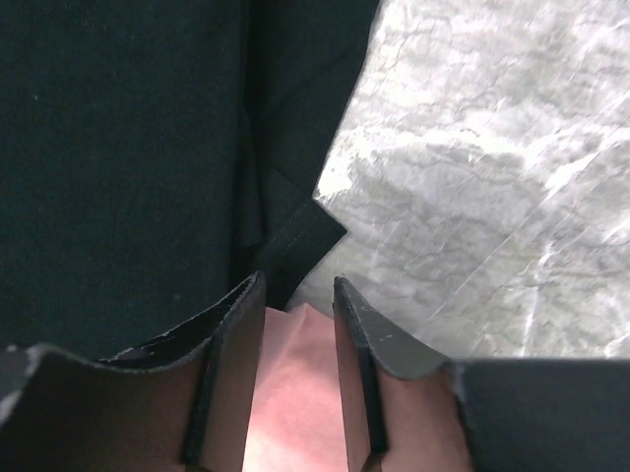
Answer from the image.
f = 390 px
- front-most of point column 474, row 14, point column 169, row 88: point column 169, row 88
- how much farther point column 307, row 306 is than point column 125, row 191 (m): 0.044
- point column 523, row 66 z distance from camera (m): 0.152
